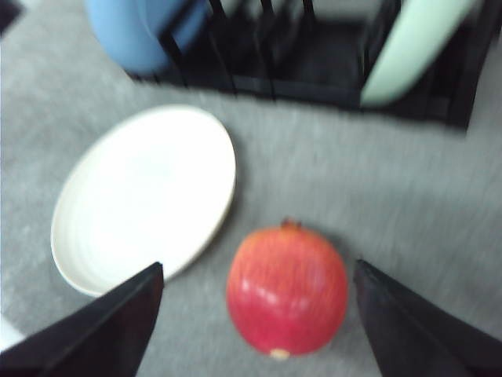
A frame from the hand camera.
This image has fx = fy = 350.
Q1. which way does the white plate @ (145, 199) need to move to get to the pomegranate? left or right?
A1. right

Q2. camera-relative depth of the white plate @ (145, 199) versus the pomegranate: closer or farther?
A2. farther

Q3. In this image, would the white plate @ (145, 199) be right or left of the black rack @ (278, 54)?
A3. left

